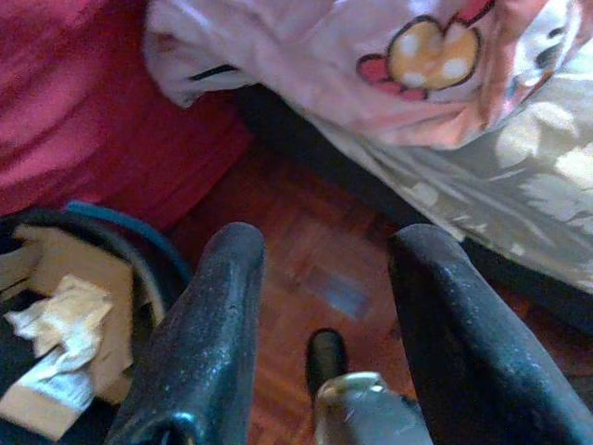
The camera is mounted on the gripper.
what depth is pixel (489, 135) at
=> Around 0.294 m.
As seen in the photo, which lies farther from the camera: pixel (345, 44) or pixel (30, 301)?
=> Pixel (30, 301) is more distant.
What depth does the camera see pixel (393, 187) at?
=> Somewhere near 0.442 m.
